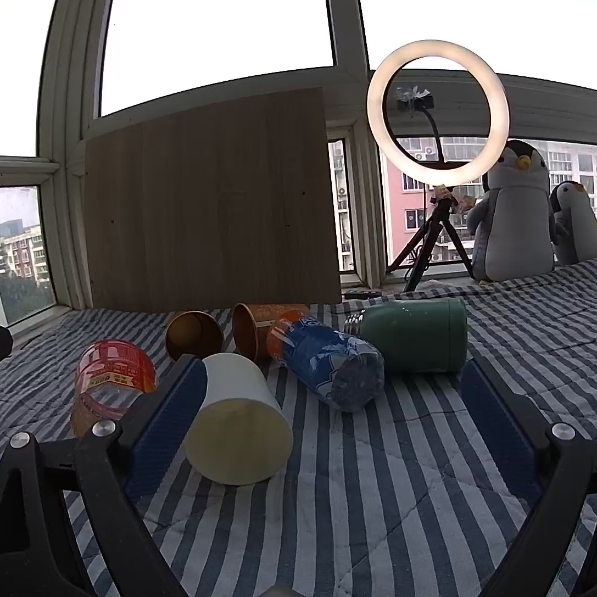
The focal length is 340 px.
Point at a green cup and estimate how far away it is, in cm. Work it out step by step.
Position in the image: (417, 335)
Opposite edges: (404, 300), (406, 372)
Apparent size = √((406 − 404)² + (372 − 300)²) = 72 px
Actual size ≈ 7.3 cm
Depth = focal length × actual size / apparent size = 340 × 7.3 / 72 = 34.5 cm
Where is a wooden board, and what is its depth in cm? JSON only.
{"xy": [210, 206], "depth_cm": 60.7}
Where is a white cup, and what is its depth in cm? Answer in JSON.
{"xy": [237, 441], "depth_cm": 19.3}
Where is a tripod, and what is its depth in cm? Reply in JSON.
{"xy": [439, 221], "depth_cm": 59.7}
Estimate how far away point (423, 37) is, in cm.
62.3
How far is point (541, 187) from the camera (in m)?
0.58
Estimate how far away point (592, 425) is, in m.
0.19
